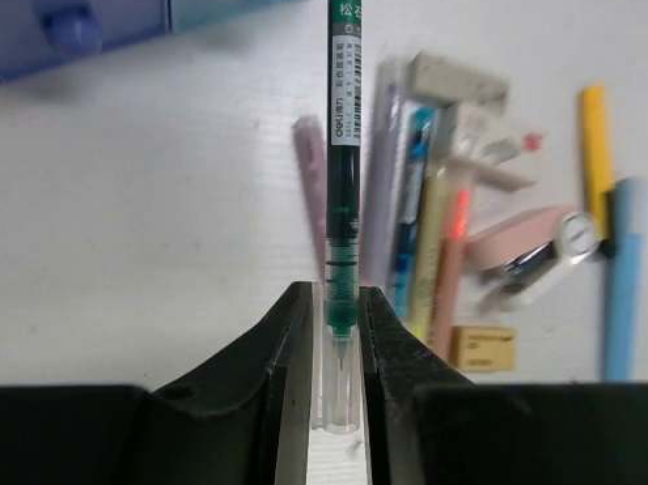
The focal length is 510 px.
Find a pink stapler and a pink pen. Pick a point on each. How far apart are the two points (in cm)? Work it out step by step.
Pink stapler: at (532, 249), depth ≈ 25.8 cm
Pink pen: at (308, 127), depth ≈ 24.6 cm
Gap in the image plane ≈ 12.6 cm
Depth gap = 25.8 − 24.6 = 1.2 cm
Total distance = √(gap in the image plane² + depth gap²) = √(12.6² + 1.2²) = 12.7 cm
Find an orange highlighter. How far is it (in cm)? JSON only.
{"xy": [462, 181], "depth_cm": 26.8}
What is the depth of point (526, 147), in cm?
26.9
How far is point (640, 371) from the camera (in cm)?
30.9
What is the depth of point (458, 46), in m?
0.274
